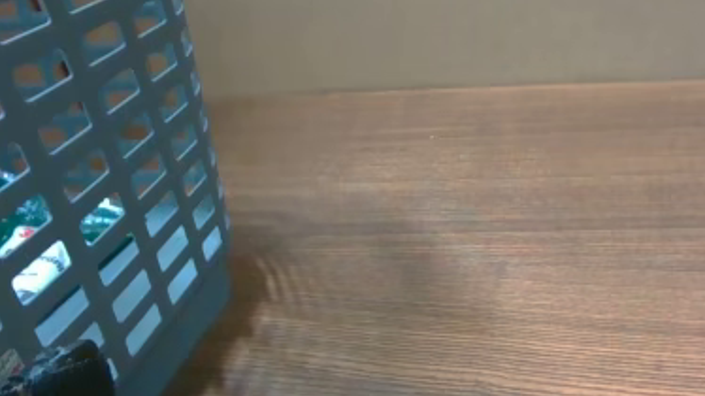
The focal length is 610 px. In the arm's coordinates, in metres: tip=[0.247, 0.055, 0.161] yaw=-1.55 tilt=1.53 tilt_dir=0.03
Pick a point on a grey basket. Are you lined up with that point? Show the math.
Grey basket: pixel (12, 63)
Where the gripper would land, going straight down: below the picture
Gap right in the picture ≈ -0.145 m
Gap up in the picture ≈ 0.135 m
Picture right, in the arm's axes = (cos(yaw), sin(yaw)) = (cos(-1.55), sin(-1.55)) = (0.021, -1.000)
Picture up, in the arm's axes = (-sin(yaw), cos(yaw)) = (1.000, 0.021)
Move = gap right × picture right + gap up × picture up = -0.145 × (0.021, -1.000) + 0.135 × (1.000, 0.021) = (0.132, 0.148) m
Goal = tip + move = (0.247, 0.055) + (0.132, 0.148) = (0.379, 0.203) m
Length of the move = √(0.132² + 0.148²) = 0.198 m
Lined up (within 0.02 m)? 0.198 ≥ 0.02, so no
